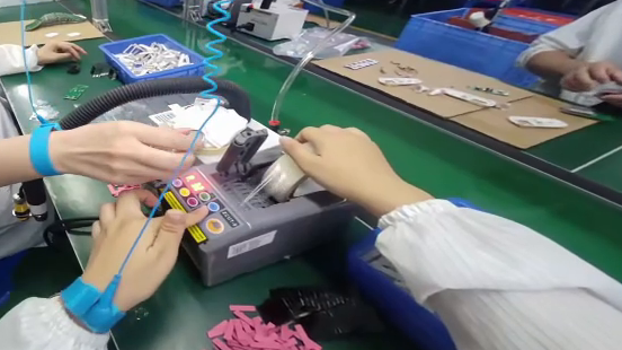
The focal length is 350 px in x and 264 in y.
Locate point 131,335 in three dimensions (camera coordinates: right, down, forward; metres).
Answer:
(-0.172, 0.217, 0.347)

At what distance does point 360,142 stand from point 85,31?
3.382 feet

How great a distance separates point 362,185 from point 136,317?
280mm

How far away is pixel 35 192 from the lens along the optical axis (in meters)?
0.423

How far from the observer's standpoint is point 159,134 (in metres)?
0.269

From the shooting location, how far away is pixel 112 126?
0.255 m

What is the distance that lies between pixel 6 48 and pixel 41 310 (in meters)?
0.821

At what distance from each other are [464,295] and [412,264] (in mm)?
31

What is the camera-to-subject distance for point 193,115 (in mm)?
461

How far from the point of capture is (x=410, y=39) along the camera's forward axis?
2.143 meters

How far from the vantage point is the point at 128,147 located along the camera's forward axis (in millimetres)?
245

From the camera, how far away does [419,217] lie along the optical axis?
311 millimetres

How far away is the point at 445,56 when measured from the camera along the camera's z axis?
207.9cm

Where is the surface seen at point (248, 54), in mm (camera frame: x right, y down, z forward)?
(-183, -540, 1177)

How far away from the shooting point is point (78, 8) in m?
1.127

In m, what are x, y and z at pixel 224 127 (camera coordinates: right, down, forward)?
(-0.100, -0.076, 0.444)
